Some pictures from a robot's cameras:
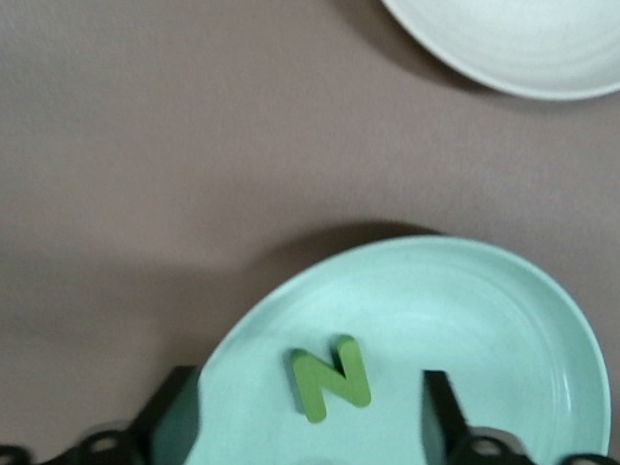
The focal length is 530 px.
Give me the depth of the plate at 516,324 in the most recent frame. Approx. 23.8 cm.
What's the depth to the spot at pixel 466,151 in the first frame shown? Approx. 22.7 cm.
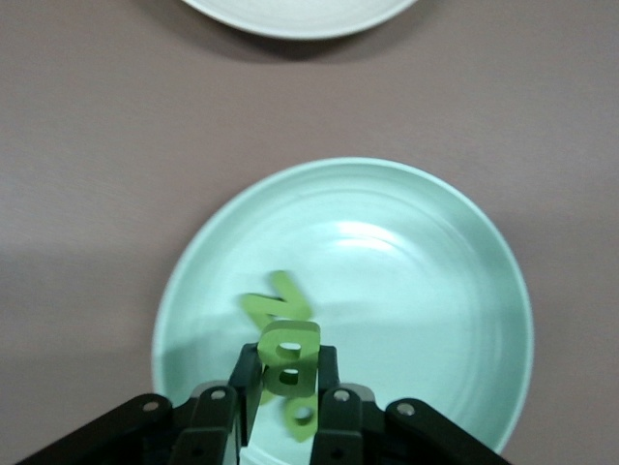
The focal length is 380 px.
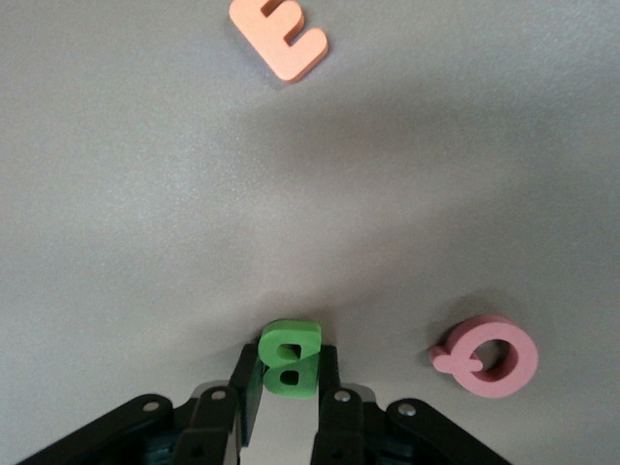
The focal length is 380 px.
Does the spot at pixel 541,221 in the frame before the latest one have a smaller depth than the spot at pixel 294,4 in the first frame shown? No.
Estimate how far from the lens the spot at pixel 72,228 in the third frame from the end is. Approx. 20.3 cm.
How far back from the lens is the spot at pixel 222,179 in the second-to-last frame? Approx. 20.3 cm.
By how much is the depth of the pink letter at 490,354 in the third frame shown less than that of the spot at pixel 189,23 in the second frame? 4.8 cm.
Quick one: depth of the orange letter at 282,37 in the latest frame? Approx. 12.3 cm.
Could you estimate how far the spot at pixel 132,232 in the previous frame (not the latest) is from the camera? Approx. 19.6 cm.
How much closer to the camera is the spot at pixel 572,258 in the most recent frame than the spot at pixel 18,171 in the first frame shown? 5.6 cm.
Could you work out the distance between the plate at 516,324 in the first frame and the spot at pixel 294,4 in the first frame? Approx. 17.0 cm.
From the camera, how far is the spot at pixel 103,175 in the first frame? Approx. 20.1 cm.
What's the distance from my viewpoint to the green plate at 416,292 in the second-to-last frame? Approx. 21.5 cm.
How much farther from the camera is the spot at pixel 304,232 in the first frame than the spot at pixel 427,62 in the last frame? 9.3 cm.
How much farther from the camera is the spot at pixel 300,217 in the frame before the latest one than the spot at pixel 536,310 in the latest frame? 5.4 cm.
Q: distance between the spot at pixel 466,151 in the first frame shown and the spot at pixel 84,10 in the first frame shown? Approx. 16.1 cm.
